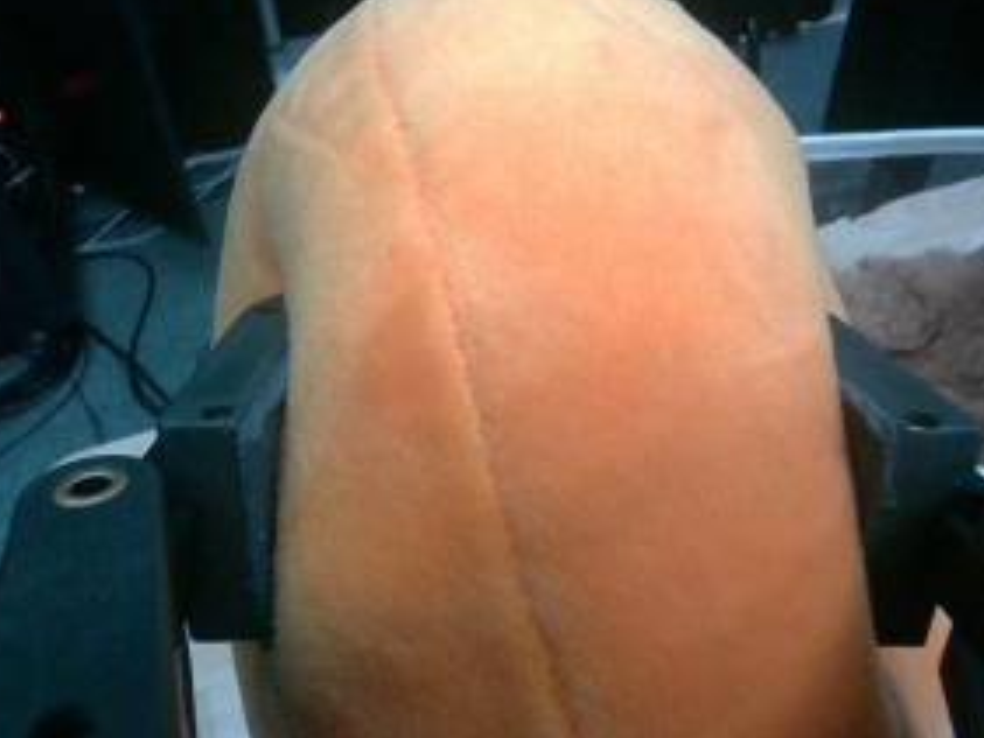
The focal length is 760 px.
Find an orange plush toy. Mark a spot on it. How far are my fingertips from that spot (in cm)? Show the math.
Where the fingertips would meet: at (526, 373), depth ~ 11.4 cm
Orange plush toy: at (572, 575), depth ~ 6.8 cm
Forward = object depth - fingertip depth = 6.8 - 11.4 = -4.6 cm
Right of the fingertips ~ 0.0 cm
Down from the fingertips ~ 1.5 cm
Total distance = sqrt(forward**2 + right**2 + down**2) = sqrt((-4.6)**2 + 0.0**2 + 1.5**2) = 4.8 cm
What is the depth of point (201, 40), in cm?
180.6
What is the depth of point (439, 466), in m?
0.070
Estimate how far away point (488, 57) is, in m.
0.082
